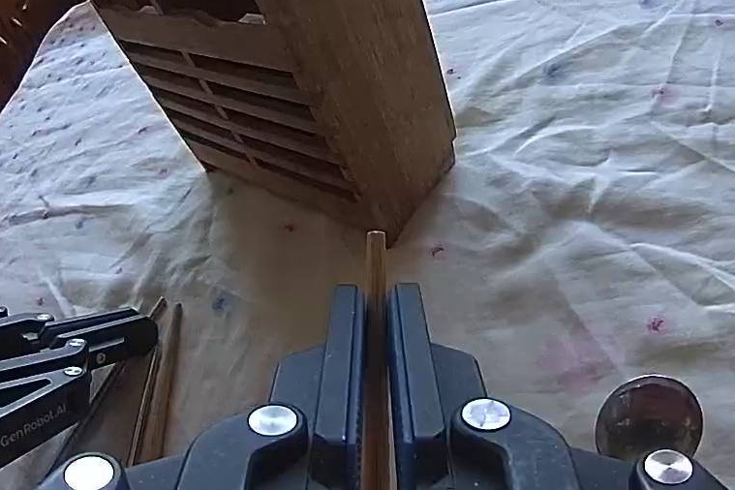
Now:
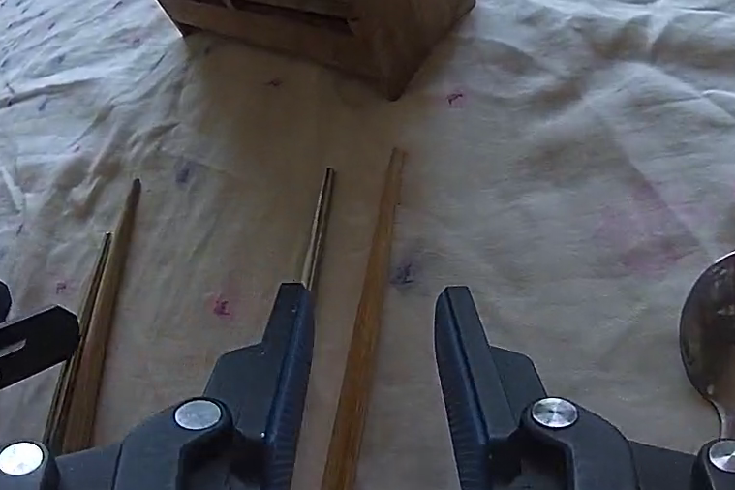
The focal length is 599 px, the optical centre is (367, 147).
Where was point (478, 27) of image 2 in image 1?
[457, 186]
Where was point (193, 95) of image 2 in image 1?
[220, 232]
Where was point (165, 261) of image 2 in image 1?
[208, 374]
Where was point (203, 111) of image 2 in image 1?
[231, 248]
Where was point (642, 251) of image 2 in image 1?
[573, 373]
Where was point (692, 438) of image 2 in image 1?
out of view
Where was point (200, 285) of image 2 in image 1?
[240, 394]
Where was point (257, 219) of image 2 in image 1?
[282, 343]
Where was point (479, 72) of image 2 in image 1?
[456, 228]
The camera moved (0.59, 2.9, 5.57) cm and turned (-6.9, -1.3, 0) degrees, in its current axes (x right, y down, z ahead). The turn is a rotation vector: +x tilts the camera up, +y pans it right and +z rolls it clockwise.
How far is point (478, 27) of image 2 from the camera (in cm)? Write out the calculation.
Same point in image 1: (457, 186)
Lens distortion: small
Without the rotation = (457, 186) rotated by (6.9, 1.3, 0) degrees = (471, 114)
Disparity in y = 114 - 27 = 87 px
Pixels from centre = 114 - 147 = -33 px
Depth = (focal length * move down - pixels from centre * move ahead) / disparity = (599 * 2.9 - (-33) * 5.57) / 87 = (1737.1 - (-183.81)) / 87 = 1920.91 / 87 = 22.1 cm
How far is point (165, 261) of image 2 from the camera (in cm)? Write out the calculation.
Same point in image 1: (208, 374)
Lens distortion: too large to triangulate
Depth by eye: about 19.1 cm
